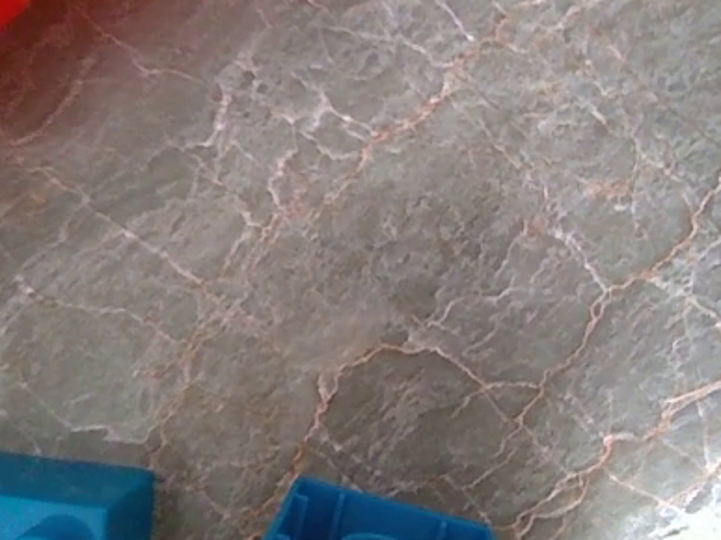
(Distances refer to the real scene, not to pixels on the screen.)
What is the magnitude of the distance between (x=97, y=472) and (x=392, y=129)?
0.069 m

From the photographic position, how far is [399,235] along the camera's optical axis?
111 millimetres

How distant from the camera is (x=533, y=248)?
0.361ft

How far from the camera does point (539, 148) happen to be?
110 mm

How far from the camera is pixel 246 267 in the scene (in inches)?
4.45

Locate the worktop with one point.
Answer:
(544, 229)

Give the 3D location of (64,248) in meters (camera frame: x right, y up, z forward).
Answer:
(-0.046, 0.003, 0.115)

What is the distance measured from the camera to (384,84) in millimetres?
111

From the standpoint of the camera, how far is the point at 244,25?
4.43 inches

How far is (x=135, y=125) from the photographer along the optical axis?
11.4cm

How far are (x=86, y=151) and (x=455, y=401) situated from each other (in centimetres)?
6.9

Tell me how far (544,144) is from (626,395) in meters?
0.039

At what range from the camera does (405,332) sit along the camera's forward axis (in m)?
0.111

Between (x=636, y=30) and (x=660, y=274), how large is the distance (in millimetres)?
35

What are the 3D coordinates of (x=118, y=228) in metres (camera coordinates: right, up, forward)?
(-0.038, 0.006, 0.114)
